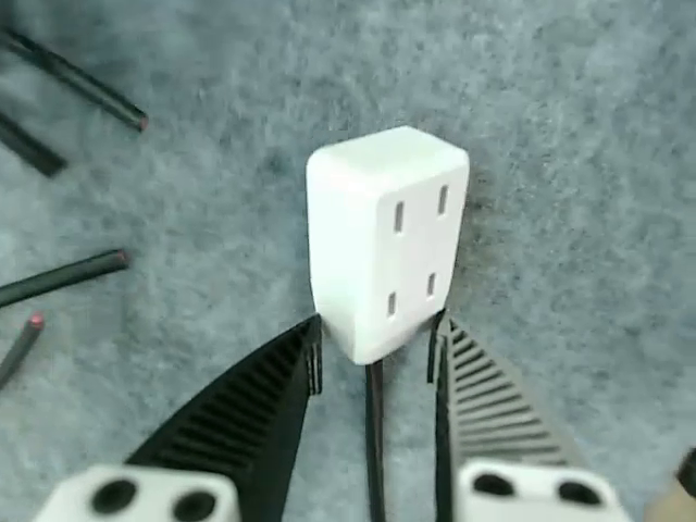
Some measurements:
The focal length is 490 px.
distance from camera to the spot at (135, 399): 0.150m
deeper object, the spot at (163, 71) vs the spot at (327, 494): The spot at (327, 494)
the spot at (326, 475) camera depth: 0.162m
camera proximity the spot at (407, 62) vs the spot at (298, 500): The spot at (407, 62)
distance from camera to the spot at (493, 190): 0.120m
